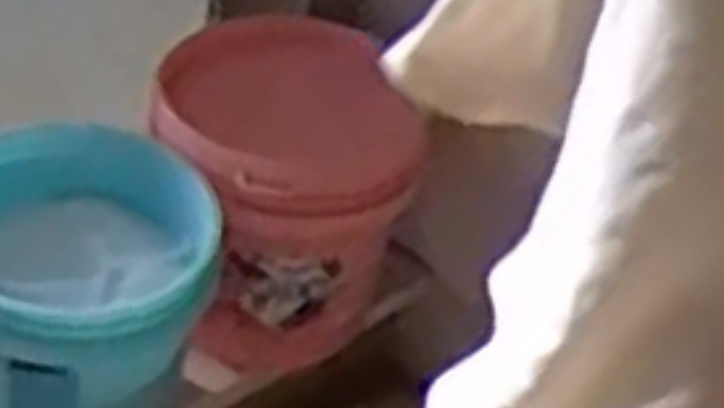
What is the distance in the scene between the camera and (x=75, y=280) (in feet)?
2.220

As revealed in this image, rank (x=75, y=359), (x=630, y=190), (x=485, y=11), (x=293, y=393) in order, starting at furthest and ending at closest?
(x=293, y=393), (x=75, y=359), (x=485, y=11), (x=630, y=190)

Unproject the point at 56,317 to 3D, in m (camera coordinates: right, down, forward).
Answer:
(-0.118, 0.044, 0.653)

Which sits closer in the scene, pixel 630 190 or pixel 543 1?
pixel 630 190

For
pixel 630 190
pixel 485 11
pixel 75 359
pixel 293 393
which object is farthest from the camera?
pixel 293 393

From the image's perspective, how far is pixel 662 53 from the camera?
11.14 inches

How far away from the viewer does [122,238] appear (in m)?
0.719

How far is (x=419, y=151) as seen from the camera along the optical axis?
73.5cm

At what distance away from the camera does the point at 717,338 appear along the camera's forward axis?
305mm

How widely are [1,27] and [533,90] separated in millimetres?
822

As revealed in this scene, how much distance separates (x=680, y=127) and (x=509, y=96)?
0.090 m

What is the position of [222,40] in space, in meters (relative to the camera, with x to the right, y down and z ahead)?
(-0.065, -0.076, 0.782)

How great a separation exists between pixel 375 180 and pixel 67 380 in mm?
161

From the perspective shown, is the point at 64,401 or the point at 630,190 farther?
the point at 64,401

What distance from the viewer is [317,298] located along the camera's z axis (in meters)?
0.758

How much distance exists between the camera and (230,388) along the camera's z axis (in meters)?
0.778

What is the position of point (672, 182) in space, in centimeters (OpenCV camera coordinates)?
(5.2, -0.4, 29.2)

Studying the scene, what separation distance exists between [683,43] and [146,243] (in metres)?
0.466

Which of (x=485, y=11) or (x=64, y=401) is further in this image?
(x=64, y=401)

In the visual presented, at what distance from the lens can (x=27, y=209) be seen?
0.713 meters

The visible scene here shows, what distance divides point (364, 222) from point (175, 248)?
0.290ft

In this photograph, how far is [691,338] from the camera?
308 mm

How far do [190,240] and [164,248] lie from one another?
0.047ft
